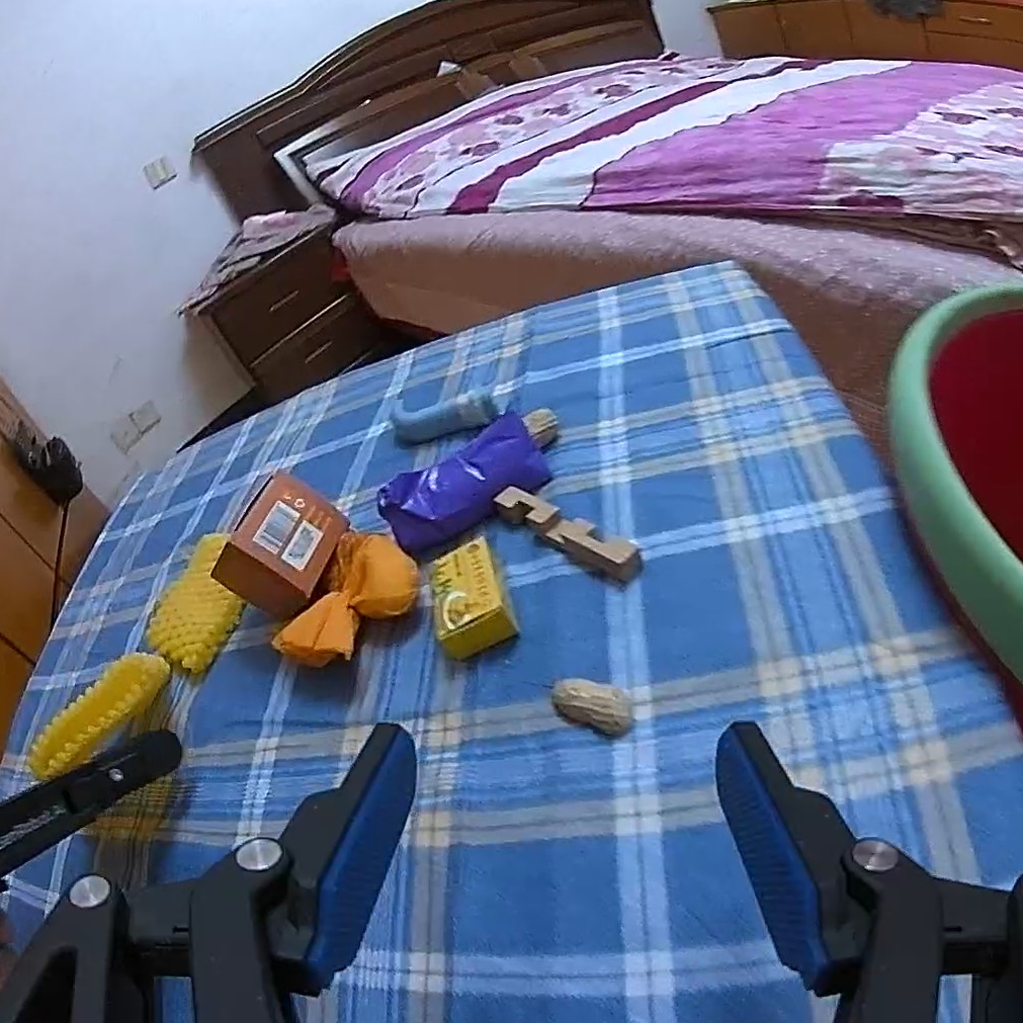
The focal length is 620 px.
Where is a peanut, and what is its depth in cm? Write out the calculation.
Location: (594, 706)
Endpoints: (552, 689), (634, 720)
Apparent size = sqrt((634 - 552)^2 + (720 - 689)^2) = 88 px
True size: about 2.9 cm
Depth = focal length * true size / apparent size = 620 * 2.9 / 88 = 20.4 cm
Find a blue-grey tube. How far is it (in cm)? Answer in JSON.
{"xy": [450, 416], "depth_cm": 32.7}
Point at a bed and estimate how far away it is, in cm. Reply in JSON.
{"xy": [764, 148], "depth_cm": 64.4}
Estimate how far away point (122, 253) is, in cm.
135.6
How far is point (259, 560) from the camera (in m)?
0.24
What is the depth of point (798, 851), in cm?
7.9
